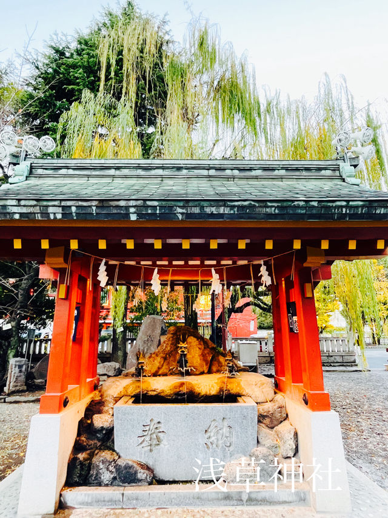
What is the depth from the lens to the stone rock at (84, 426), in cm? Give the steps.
Opposite edges: (84, 417), (84, 434)
True size parallel to the image plane ≈ 22.8 cm
Apparent size = 434 - 417 = 17 px
Focal length ≈ 290 px
Depth = focal length × true size / apparent size = 290 × 22.8 / 17 = 388.9 cm
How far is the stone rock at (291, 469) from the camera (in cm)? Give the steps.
Opposite edges: (291, 457), (291, 481)
True size parallel to the image plane ≈ 28.0 cm
Apparent size = 481 - 457 = 24 px
Depth = focal length × true size / apparent size = 290 × 28.0 / 24 = 338.3 cm
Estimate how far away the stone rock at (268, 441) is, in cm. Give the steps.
Opposite edges: (258, 423), (278, 454)
True size parallel to the image plane ≈ 46.3 cm
Apparent size = √((278 - 258)² + (454 - 423)²) = 37 px
Depth = focal length × true size / apparent size = 290 × 46.3 / 37 = 362.9 cm
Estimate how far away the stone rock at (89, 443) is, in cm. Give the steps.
Opposite edges: (74, 442), (101, 442)
True size parallel to the image plane ≈ 33.7 cm
Apparent size = 101 - 74 = 27 px
Depth = focal length × true size / apparent size = 290 × 33.7 / 27 = 362.0 cm
